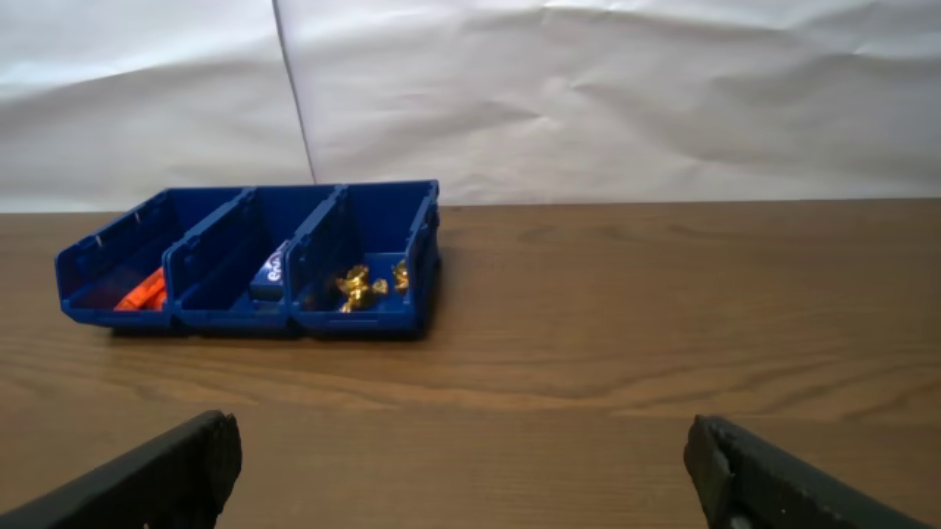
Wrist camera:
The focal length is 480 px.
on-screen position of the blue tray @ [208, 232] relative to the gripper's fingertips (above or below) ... above
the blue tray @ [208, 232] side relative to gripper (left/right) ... left
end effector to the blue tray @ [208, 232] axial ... 30.0 centimeters
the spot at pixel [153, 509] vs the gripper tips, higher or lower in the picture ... lower
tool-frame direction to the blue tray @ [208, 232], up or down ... down
